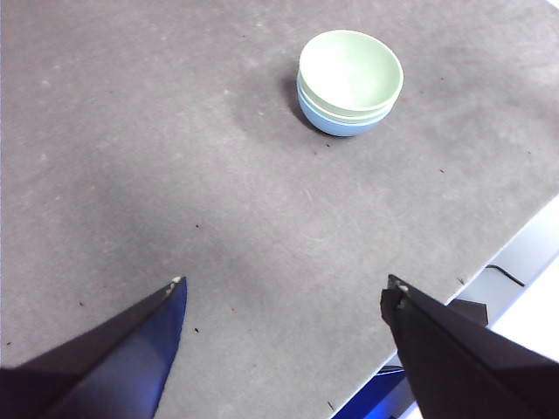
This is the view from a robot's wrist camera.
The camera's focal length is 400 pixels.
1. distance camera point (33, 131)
523 mm
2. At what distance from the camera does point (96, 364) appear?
80 mm
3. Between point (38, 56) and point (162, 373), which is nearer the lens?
Point (162, 373)
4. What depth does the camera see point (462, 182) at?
571 mm
